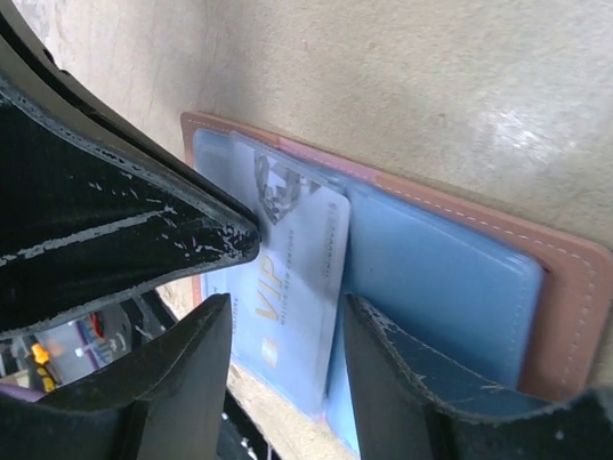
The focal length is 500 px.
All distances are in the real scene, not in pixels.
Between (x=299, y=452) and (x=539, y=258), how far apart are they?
6.10 inches

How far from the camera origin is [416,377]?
82 mm

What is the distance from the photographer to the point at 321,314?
0.524 ft

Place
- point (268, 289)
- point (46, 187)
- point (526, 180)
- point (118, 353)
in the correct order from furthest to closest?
point (118, 353)
point (268, 289)
point (46, 187)
point (526, 180)

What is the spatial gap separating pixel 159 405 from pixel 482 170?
0.269 feet

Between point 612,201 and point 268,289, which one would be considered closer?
point 612,201

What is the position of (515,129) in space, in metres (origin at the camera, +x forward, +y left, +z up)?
(0.102, -0.043, 0.021)

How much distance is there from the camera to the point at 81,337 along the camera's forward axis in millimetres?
455

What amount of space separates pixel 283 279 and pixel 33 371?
0.646 metres

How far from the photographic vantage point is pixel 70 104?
130 millimetres

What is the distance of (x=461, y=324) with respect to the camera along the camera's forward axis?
0.386 ft

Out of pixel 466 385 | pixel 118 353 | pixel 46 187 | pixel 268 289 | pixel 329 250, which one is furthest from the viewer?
pixel 118 353

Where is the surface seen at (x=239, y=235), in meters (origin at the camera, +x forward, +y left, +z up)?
(0.157, 0.021, -0.002)

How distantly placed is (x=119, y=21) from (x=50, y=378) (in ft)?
1.905

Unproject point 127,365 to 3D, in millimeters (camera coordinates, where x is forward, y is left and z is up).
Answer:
(87, 32, -24)

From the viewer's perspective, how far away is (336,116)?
0.139m

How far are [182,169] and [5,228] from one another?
0.050 metres

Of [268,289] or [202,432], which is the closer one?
[202,432]

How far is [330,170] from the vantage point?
0.141 m

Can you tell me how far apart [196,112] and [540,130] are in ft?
0.435

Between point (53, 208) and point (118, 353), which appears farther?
point (118, 353)

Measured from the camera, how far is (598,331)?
0.099 meters

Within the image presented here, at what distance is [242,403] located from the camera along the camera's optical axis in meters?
0.251
